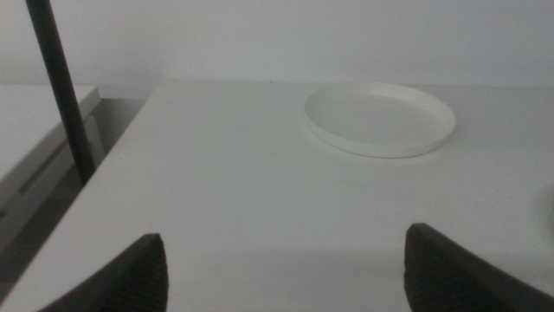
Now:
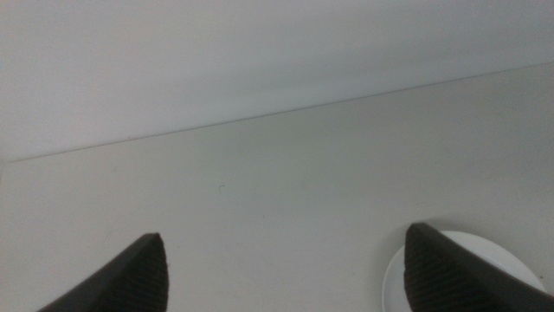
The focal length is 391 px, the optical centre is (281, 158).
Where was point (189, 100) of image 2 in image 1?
[328, 36]
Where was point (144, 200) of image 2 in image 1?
[268, 109]
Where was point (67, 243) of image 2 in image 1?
[191, 123]
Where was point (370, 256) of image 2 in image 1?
[520, 179]
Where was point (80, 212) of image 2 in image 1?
[208, 108]
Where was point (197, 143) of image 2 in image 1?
[325, 85]
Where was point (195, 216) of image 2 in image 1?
[316, 123]
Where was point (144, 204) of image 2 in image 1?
[268, 111]
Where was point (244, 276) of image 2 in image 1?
[363, 168]
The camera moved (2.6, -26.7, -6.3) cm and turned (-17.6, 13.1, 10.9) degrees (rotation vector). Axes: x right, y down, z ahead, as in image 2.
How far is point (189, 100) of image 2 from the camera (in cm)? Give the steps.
Match in image 1: (328, 36)
Lens distortion: small
Without the rotation = (328, 36) rotated by (17.6, -13.1, -10.9) degrees = (197, -115)
Parallax in y = -115 - 100 = -215 px
Pixels from centre = -115 - 158 = -273 px
Depth = (focal length · move down - pixels from centre · move ahead) / parallax = (391 · (-26.7) - (-273) · (-6.3)) / (-215) = (-10439.7 - 1719.9) / (-215) = -12159.6 / (-215) = 56.6 cm
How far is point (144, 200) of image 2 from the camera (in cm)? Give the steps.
Match in image 1: (268, 109)
Lens distortion: small
Without the rotation = (268, 109) rotated by (17.6, -13.1, -10.9) degrees = (147, -13)
Parallax in y = -13 - 200 = -213 px
Pixels from centre = -13 - 158 = -171 px
Depth = (focal length · move down - pixels from centre · move ahead) / parallax = (391 · (-26.7) - (-171) · (-6.3)) / (-213) = (-10439.7 - 1077.3) / (-213) = -11517 / (-213) = 54.1 cm
